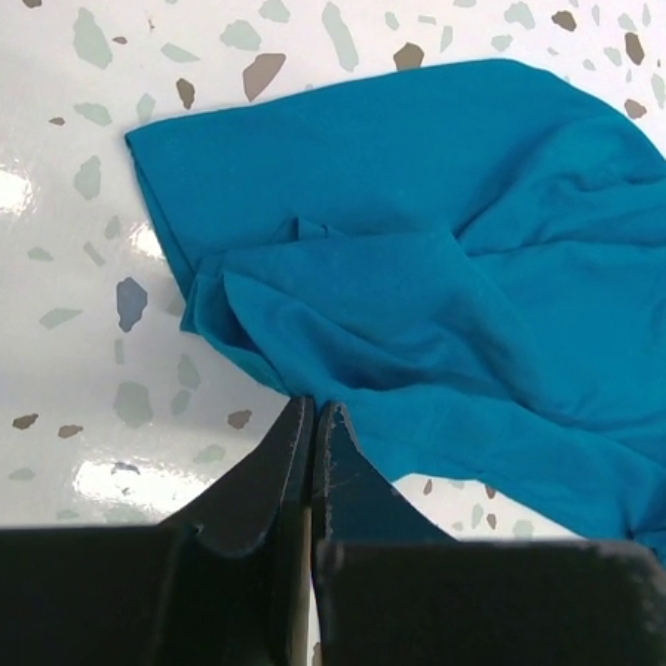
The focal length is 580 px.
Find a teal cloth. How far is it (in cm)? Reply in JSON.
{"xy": [456, 251], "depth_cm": 26.9}
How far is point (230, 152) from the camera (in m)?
0.25
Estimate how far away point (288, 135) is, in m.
0.26
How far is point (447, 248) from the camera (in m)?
0.27
